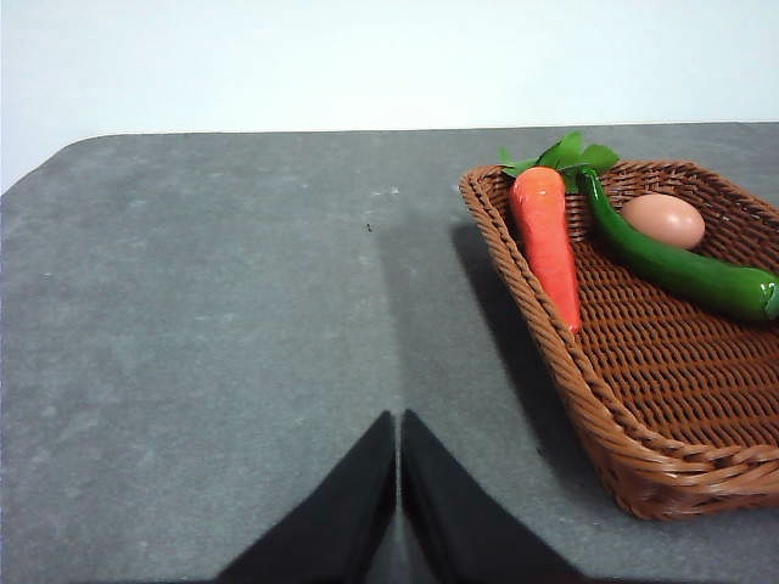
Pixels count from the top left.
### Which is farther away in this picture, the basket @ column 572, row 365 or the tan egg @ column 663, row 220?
tan egg

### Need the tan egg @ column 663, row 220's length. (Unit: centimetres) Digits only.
5.6

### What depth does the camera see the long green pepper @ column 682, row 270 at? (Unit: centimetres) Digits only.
35.3

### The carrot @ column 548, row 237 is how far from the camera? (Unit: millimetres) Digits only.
354

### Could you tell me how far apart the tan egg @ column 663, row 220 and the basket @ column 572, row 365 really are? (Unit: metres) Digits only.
0.215

